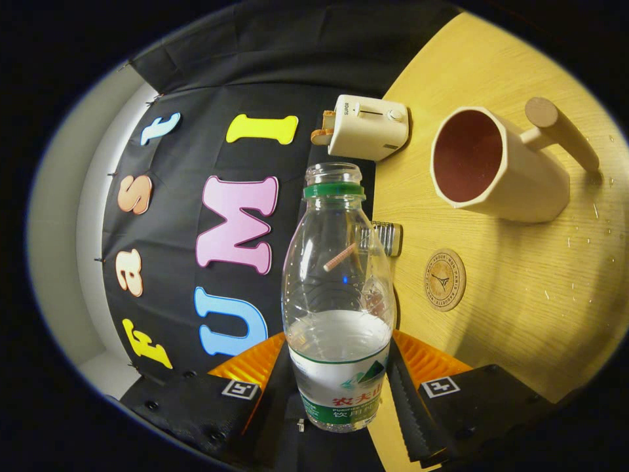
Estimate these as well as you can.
depth to the spot at pixel 224,351: 25.8 inches
3D distance between the spot at pixel 224,351 and the spot at pixel 278,99: 45.9 inches
the spot at pixel 225,181/the spot at pixel 444,289 closer to camera: The spot at pixel 444,289
the spot at pixel 277,228 depth from viewpoint: 26.3 inches
real distance the spot at pixel 444,289 to the spot at pixel 277,228: 20.6 inches
